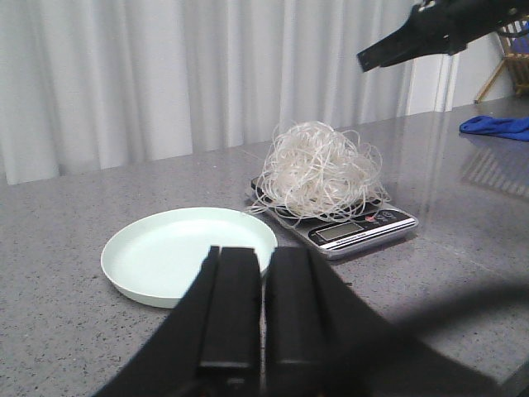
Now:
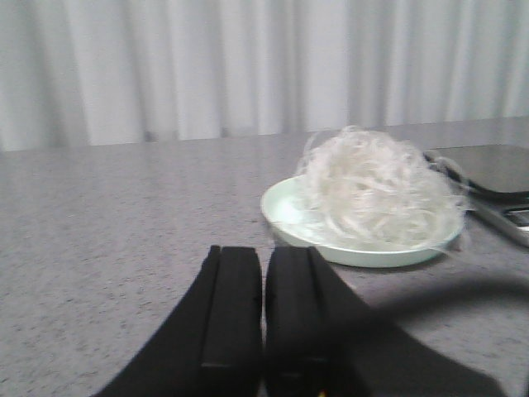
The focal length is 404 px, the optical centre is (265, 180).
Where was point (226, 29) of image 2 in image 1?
[49, 65]
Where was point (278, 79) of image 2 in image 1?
[113, 113]
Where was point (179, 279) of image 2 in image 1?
[19, 360]
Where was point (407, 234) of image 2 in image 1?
hidden
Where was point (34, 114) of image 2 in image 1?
out of view
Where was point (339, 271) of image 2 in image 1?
hidden
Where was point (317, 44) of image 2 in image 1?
[150, 76]
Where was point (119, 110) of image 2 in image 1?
out of view
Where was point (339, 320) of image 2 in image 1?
on the gripper
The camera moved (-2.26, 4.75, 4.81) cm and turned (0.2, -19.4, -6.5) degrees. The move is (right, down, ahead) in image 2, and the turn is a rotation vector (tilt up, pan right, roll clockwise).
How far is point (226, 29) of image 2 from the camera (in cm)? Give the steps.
In image 1: (49, 65)
Lens distortion: small
Corrected for the turn = (49, 65) rotated by (-0.2, 19.4, 6.5) degrees = (215, 64)
Disparity in y = 64 - 29 = 35 px
Pixels from centre = 64 - 180 = -116 px
Depth = (focal length * move down - pixels from centre * move ahead) / disparity = (404 * 4.75 - (-116) * 4.81) / 35 = (1919 - (-557.96)) / 35 = 2476.96 / 35 = 70.8 cm
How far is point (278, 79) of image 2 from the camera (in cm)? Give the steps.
In image 1: (113, 113)
Lens distortion: small
Corrected for the turn = (113, 113) rotated by (-0.2, 19.4, 6.5) degrees = (264, 110)
Disparity in y = 110 - 79 = 31 px
Pixels from centre = 110 - 180 = -70 px
Depth = (focal length * move down - pixels from centre * move ahead) / disparity = (404 * 4.75 - (-70) * 4.81) / 31 = (1919 - (-336.7)) / 31 = 2255.7 / 31 = 72.8 cm
